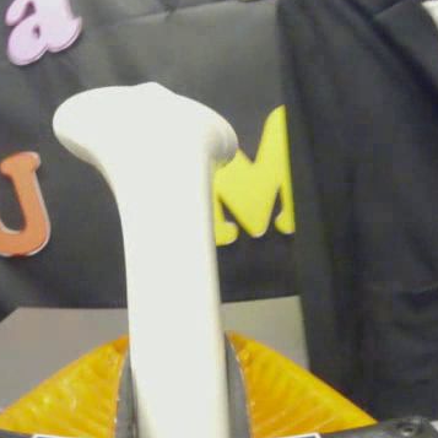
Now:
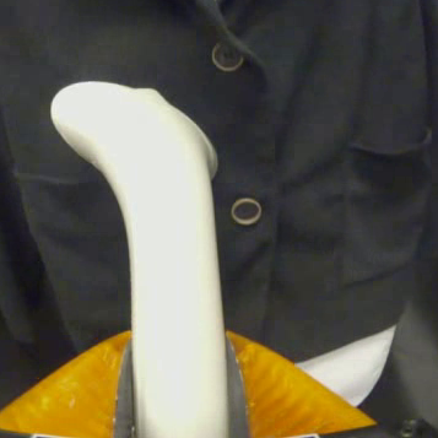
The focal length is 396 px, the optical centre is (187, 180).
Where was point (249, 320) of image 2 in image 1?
out of view
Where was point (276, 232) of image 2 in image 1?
out of view
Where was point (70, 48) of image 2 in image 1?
[433, 196]
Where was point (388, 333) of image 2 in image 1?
out of view
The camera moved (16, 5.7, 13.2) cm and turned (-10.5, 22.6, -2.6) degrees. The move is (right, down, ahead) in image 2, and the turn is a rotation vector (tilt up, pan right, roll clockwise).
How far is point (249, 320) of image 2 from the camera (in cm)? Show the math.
Same point in image 1: out of view, so can't triangulate
Depth ≈ 29.9 cm
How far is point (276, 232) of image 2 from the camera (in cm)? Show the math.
Same point in image 1: out of view, so can't triangulate
Depth ≈ 28.8 cm
